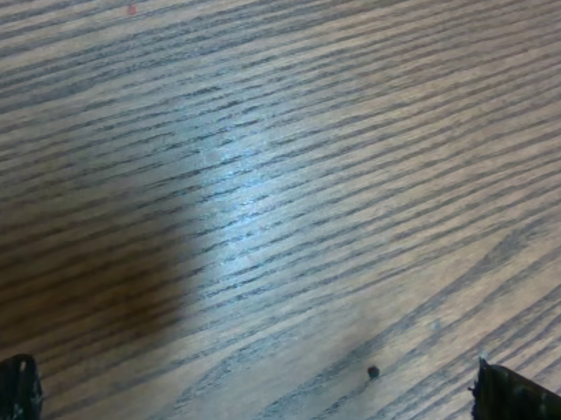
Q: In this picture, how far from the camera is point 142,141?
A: 12.3 centimetres
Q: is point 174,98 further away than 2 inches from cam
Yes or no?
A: Yes
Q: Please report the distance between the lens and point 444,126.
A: 14.8 centimetres
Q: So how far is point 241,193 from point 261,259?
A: 2.0 centimetres
